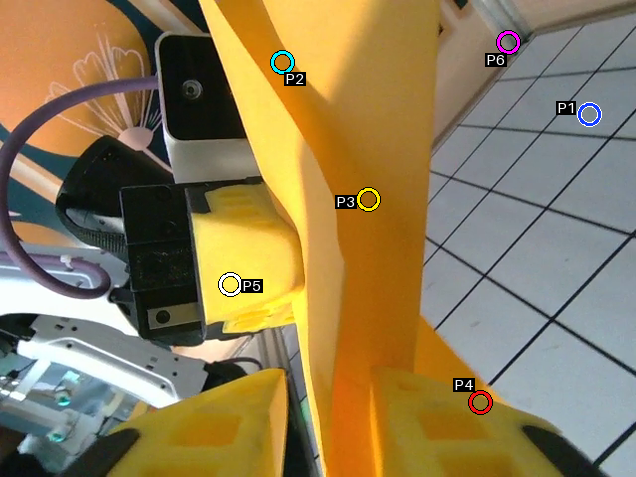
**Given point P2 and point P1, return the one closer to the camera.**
Point P2

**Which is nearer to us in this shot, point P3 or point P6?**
Point P3

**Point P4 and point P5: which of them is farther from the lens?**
Point P5

